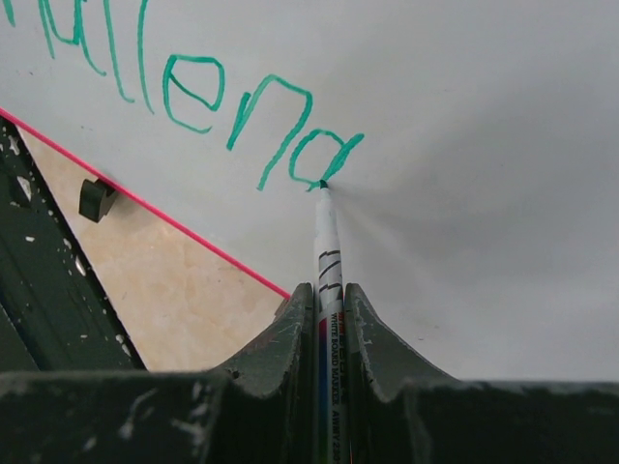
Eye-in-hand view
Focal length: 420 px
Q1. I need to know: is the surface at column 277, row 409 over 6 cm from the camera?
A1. no

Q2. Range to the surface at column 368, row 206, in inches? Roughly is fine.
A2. About 7 in.

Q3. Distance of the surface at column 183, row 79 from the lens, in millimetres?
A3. Depth: 182 mm.

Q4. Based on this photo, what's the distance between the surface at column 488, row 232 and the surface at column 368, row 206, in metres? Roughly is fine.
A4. Straight line: 0.05 m.

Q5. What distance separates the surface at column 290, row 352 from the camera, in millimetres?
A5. Looks like 84 mm.

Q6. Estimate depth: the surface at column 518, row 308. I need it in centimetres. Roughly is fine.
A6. About 18 cm from the camera.

